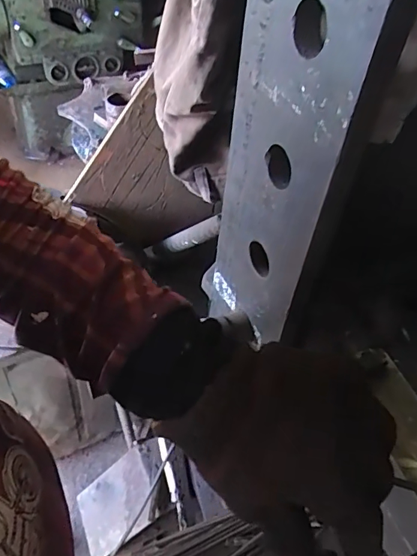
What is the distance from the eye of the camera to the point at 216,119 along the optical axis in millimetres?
431

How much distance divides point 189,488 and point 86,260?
858 mm

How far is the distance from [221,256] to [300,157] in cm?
18.8

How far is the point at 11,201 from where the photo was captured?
0.940ft

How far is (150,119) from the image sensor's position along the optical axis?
573 millimetres

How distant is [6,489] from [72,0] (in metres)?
1.84

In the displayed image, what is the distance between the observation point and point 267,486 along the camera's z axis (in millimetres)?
265

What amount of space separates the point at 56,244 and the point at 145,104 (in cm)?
34.8

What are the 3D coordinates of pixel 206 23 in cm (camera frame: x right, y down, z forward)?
(-0.2, -18.4, 31.9)

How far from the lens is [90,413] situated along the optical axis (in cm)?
114.8

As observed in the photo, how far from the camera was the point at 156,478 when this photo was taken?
978 mm

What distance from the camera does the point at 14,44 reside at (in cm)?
172.7

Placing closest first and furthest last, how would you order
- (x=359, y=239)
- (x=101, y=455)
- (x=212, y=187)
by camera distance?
(x=212, y=187), (x=359, y=239), (x=101, y=455)

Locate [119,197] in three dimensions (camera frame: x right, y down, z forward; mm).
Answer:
(-117, -106, 594)

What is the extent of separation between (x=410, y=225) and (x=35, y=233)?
0.46 m

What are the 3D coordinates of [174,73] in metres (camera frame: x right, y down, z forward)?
(-0.028, -0.170, 0.370)

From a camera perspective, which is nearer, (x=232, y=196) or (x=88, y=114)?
(x=232, y=196)

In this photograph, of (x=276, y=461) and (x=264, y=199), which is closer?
(x=276, y=461)

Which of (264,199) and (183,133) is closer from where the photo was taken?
(264,199)

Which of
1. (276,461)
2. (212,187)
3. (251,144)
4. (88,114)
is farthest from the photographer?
(88,114)

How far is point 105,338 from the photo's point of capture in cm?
26.9

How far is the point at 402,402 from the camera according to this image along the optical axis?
1.159 ft

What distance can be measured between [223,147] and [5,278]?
0.28 m
